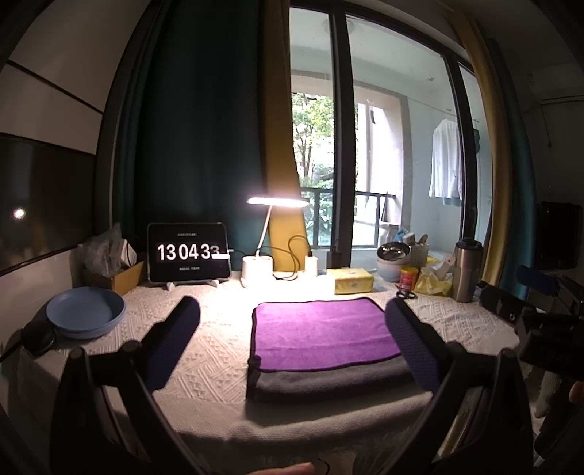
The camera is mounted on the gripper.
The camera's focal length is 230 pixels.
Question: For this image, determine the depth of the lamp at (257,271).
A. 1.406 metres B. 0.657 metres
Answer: B

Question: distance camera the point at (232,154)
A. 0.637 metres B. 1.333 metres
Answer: A

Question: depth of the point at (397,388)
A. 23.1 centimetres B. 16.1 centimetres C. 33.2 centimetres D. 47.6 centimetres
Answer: A

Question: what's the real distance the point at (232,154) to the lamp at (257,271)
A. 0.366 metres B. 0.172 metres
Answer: A

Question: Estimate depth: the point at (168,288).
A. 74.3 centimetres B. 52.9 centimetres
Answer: B

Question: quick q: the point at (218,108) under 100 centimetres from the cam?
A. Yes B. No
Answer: A

